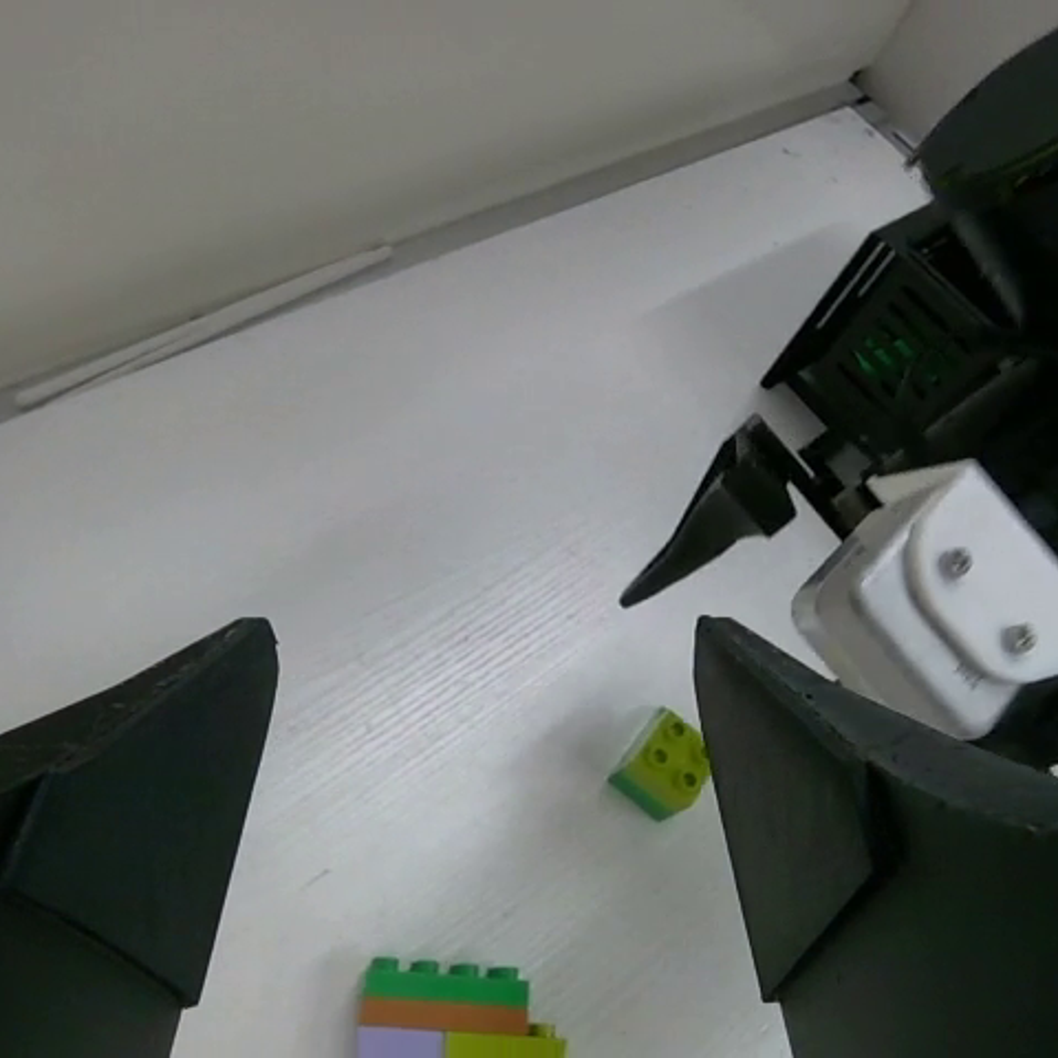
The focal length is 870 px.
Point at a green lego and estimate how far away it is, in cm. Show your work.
Position in the image: (662, 772)
Edges: (634, 743), (700, 792)
Apparent size = sqrt((700 - 634)^2 + (792 - 743)^2) = 82 px
True size ≈ 3.5 cm
Depth = focal length * true size / apparent size = 870 * 3.5 / 82 = 37.1 cm
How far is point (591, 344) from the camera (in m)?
0.543
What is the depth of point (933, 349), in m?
0.464
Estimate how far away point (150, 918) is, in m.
0.100
